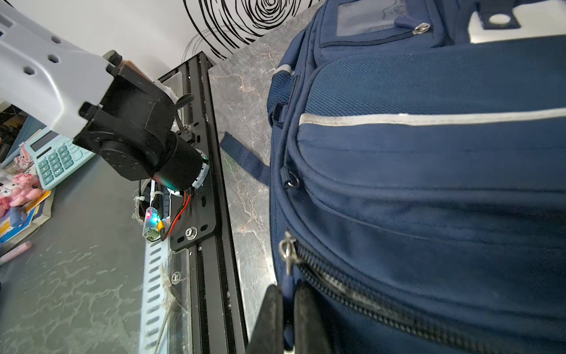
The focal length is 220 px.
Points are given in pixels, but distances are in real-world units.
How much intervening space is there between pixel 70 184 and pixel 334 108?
1.902ft

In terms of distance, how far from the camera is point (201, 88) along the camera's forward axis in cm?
44.1

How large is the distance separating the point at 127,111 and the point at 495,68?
27.8 centimetres

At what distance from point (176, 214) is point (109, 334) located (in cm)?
14.9

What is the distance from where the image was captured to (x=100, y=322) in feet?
0.951

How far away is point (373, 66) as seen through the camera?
0.137 m

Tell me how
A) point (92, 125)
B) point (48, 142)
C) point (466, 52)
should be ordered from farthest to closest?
point (48, 142)
point (92, 125)
point (466, 52)

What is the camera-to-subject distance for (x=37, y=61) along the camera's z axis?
0.538 ft

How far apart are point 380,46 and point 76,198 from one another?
1.838ft

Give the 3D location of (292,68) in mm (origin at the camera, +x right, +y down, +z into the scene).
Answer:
(11, -111, 236)

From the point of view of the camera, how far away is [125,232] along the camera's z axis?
34.3 centimetres

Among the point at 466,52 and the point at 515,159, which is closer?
the point at 515,159

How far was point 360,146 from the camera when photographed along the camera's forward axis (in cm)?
11.3

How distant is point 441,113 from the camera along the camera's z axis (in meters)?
0.105

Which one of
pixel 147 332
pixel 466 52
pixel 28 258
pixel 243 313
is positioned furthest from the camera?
pixel 28 258

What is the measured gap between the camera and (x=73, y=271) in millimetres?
350

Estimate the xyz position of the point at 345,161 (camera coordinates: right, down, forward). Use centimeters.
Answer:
(3.2, -0.8, 11.2)

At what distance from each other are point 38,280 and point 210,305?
0.341 metres

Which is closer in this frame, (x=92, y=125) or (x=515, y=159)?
(x=515, y=159)

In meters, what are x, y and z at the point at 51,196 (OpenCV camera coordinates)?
(-0.472, 0.035, 0.461)

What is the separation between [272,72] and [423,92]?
31.0cm

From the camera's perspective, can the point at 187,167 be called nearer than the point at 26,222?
Yes

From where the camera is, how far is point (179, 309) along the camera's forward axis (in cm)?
25.7
